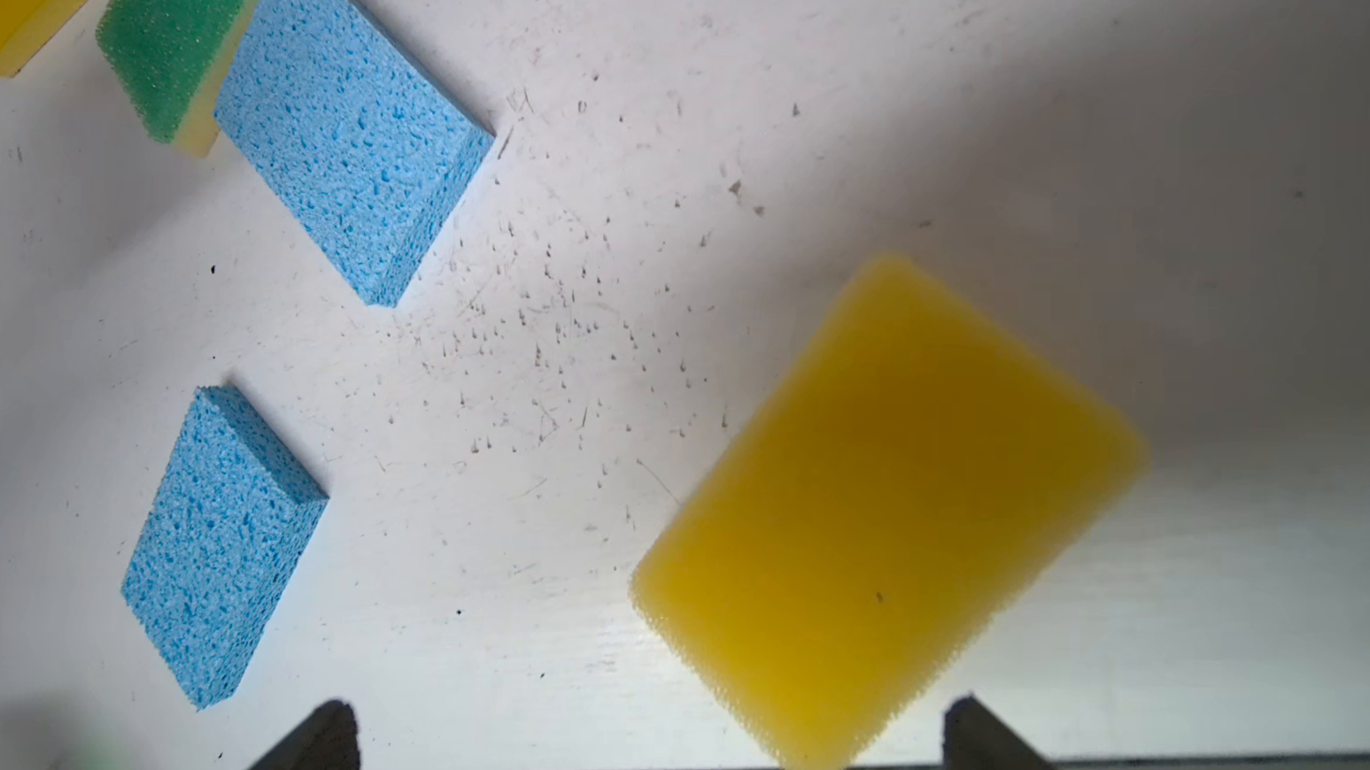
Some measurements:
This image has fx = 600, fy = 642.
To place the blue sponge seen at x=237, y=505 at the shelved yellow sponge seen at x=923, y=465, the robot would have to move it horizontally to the right in the image.
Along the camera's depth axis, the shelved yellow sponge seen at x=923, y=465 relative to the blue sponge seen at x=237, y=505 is closer.
